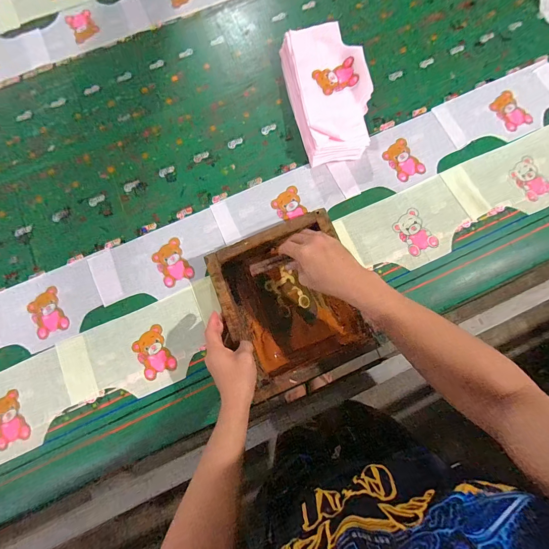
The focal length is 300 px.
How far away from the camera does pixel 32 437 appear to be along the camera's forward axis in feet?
1.70

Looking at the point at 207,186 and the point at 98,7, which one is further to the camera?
the point at 98,7

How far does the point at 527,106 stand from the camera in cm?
61.8

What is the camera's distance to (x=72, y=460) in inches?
20.32

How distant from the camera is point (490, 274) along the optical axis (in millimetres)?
568

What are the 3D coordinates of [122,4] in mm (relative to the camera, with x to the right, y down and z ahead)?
(-353, -629, 702)

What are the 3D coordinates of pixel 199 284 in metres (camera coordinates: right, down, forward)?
(-0.142, 0.018, 0.571)

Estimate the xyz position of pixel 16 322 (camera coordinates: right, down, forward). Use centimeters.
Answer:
(-48.0, 9.0, 56.2)

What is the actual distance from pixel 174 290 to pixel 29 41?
669 mm

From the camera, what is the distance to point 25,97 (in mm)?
663

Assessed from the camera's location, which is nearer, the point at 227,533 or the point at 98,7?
the point at 227,533

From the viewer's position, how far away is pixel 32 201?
0.61m

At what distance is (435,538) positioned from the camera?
0.907 feet

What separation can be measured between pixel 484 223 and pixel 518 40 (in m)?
0.44

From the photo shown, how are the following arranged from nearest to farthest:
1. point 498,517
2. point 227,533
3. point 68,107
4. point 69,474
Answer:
point 498,517
point 227,533
point 69,474
point 68,107

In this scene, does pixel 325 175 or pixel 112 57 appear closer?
pixel 325 175

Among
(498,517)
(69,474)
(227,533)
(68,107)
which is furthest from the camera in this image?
(68,107)

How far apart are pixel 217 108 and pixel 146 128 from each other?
15.7cm

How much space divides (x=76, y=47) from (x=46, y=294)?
1.827 feet

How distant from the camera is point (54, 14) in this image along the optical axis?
2.298 feet

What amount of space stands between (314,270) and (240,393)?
0.689ft

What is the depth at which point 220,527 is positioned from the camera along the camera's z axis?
0.36m

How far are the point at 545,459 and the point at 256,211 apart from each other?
521mm
